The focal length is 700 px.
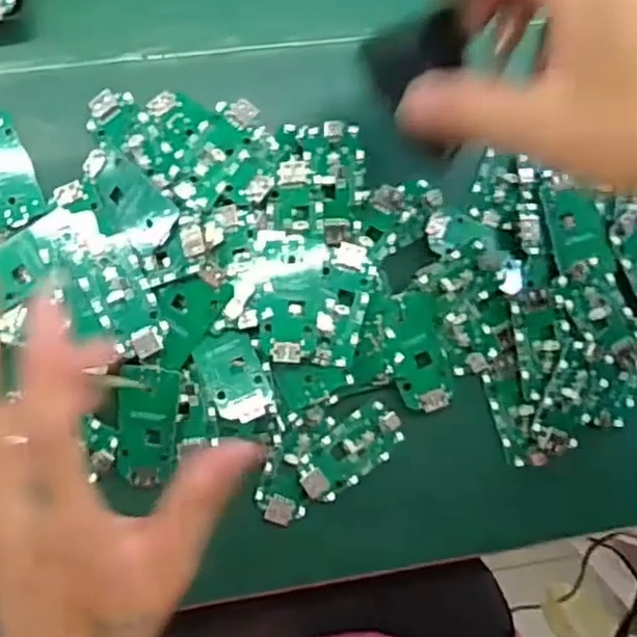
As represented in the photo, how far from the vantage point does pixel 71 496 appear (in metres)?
0.237

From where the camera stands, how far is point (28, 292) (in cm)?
33.9

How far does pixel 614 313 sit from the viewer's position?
42.4 cm

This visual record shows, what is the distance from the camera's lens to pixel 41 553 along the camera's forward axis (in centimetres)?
23.8

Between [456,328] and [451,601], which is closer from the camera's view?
[456,328]

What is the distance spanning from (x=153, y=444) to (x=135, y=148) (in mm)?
156

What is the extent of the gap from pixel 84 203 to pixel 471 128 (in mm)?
193

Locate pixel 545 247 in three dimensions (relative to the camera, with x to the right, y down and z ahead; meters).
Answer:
(0.124, -0.041, 0.416)

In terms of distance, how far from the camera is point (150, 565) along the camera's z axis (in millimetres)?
262

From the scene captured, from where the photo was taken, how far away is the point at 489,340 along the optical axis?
415 mm

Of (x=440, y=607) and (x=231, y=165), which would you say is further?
(x=440, y=607)

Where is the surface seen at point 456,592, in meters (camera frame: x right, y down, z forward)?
(0.102, 0.209, 0.574)

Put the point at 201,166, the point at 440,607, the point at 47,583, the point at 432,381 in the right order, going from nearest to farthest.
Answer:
the point at 47,583 < the point at 201,166 < the point at 432,381 < the point at 440,607

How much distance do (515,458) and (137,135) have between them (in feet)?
0.911

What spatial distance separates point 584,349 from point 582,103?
181 mm

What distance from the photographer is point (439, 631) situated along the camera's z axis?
0.568 meters

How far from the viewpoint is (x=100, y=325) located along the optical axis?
1.116 feet

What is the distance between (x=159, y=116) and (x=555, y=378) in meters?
0.263

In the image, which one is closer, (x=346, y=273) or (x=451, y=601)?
(x=346, y=273)

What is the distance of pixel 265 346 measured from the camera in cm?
36.4

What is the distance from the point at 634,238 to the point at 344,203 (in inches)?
6.77

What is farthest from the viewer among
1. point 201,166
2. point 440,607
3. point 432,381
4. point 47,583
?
point 440,607

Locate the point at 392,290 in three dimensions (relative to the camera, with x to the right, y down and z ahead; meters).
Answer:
(0.039, -0.017, 0.399)
